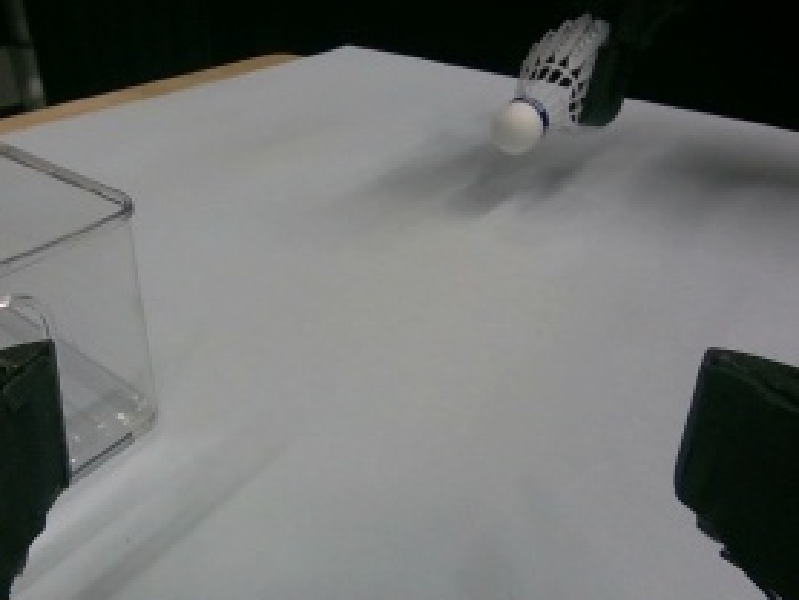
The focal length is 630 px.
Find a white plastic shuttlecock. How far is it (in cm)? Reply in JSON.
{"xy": [544, 107], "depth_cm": 32.8}
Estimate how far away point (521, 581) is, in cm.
16.8
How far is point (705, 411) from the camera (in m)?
0.08
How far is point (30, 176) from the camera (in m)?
0.19
